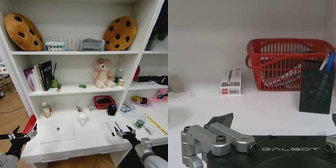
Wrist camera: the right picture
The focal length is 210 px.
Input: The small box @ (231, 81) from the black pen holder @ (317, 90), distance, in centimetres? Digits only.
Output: 25.3
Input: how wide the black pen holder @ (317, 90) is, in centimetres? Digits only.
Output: 7.0
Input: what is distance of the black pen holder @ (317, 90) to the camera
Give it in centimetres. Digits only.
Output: 46.9
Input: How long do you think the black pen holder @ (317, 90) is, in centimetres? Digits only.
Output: 13.0
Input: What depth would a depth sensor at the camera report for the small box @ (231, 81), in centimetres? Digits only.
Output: 59.8
